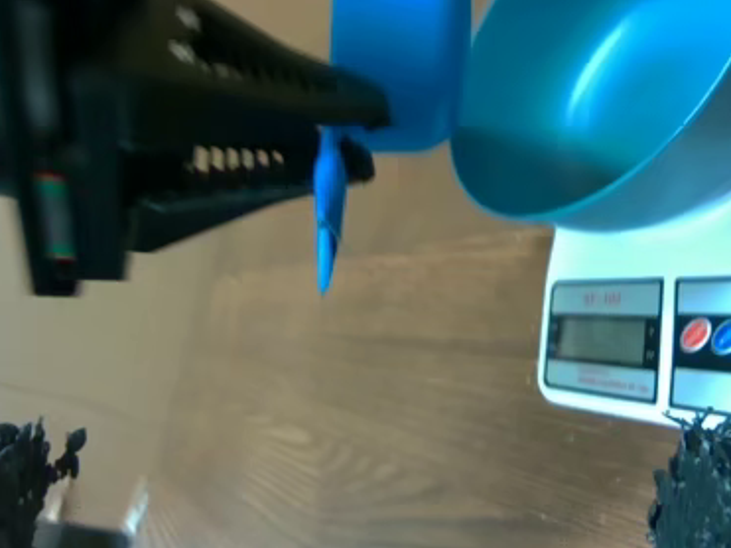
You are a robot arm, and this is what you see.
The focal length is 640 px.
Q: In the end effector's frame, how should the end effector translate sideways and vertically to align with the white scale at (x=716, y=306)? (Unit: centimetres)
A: 14.6 centimetres right, 6.9 centimetres down
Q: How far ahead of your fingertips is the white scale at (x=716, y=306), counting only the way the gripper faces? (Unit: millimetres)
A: 155 millimetres
